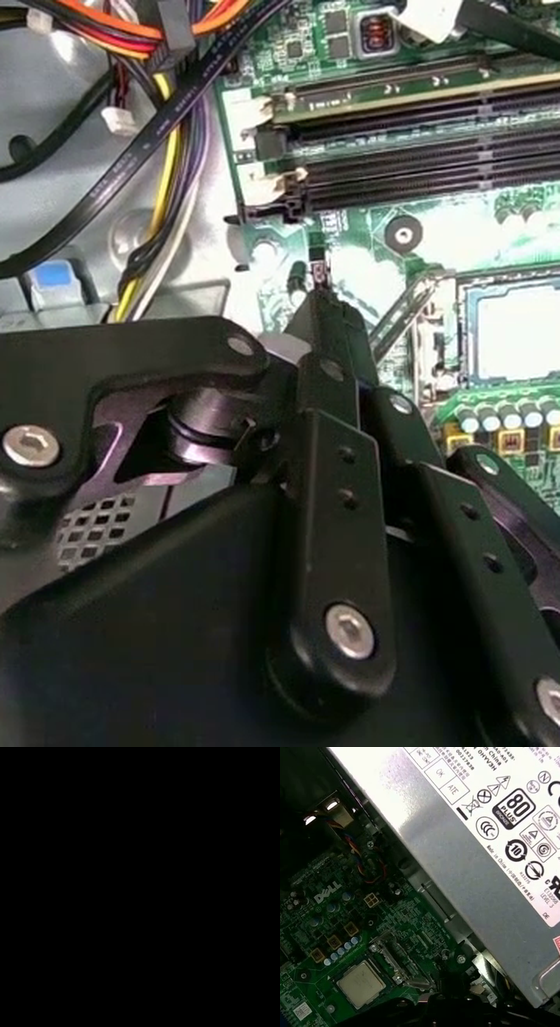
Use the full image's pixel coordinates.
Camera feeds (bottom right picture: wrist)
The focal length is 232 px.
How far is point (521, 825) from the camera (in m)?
0.071
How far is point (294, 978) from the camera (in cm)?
20.3
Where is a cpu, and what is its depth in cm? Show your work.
Pixel: (362, 983)
Edge pixels: (349, 969), (373, 1000)
Size in the image = sqrt((373 - 349)^2 + (1000 - 969)^2) = 39 px
Real size: about 3.4 cm
Distance from the camera = focal length * real size / size in the image = 232 * 3.4 / 39 = 20.2 cm
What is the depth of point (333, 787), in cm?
16.6
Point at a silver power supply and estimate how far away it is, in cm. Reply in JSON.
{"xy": [501, 834], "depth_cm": 7.0}
